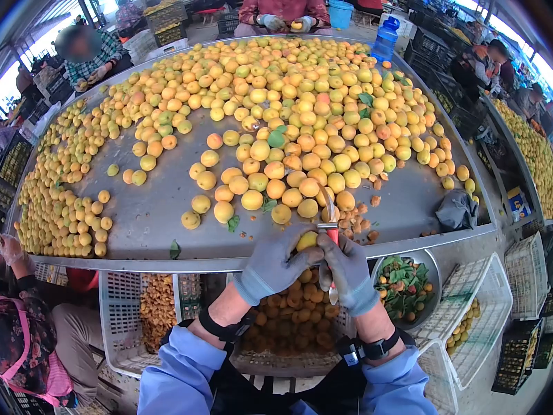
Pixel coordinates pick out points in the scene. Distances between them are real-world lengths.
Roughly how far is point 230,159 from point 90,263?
48.6 centimetres

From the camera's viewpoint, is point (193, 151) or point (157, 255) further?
point (193, 151)

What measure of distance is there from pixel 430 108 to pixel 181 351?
1.06 m

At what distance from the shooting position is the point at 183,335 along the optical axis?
26.5 cm

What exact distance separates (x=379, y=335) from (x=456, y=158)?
710mm

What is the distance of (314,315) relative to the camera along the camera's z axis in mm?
608

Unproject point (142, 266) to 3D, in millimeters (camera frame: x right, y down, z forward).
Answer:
(-288, 123, 381)

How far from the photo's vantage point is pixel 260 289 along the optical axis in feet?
0.98

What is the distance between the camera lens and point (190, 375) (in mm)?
234

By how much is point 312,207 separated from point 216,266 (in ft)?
0.75

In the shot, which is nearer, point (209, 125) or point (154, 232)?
point (154, 232)

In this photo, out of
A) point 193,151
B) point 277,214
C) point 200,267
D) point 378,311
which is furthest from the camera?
point 193,151

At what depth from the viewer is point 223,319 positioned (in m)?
0.29

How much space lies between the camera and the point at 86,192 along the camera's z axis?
20.17 inches

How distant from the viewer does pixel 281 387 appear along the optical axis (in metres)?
0.60

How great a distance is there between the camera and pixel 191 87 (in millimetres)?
574

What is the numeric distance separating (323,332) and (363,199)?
43.9 centimetres

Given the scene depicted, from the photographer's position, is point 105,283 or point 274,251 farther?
point 105,283

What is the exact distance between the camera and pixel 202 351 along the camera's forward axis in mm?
260

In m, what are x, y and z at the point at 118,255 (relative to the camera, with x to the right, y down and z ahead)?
(-0.424, 0.122, 0.444)

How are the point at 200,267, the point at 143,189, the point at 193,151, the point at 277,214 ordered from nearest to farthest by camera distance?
the point at 200,267 < the point at 277,214 < the point at 143,189 < the point at 193,151

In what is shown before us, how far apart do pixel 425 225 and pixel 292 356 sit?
1.856ft

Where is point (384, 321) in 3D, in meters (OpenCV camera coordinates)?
(0.170, 0.173, 0.263)
